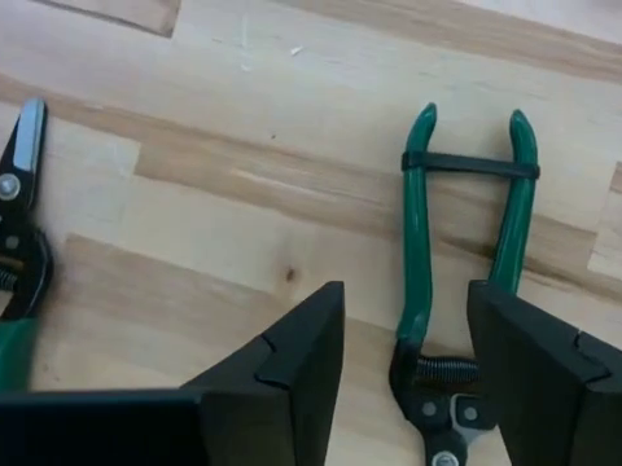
Which side of centre would the pruner located at [7, 251] appear on in a copy of this photo wrongly mirrored left-to-right once, right or left? Right
If arms enter from the left and right edges of the photo and the nearer arm always does the grasp, should the left arm take the pruner located at [7, 251]? Yes
Turning the image 90 degrees counterclockwise, in which half would the green handle located at [4, 360] land, bottom or top? Bottom
